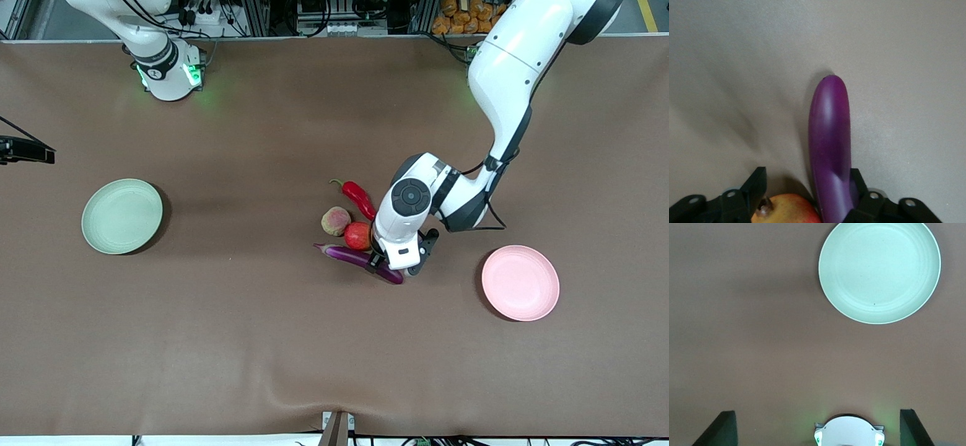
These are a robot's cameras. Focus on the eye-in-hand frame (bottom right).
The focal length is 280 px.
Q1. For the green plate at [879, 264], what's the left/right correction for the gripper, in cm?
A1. 9.7 cm right

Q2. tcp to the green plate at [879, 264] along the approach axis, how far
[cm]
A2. 38.1 cm

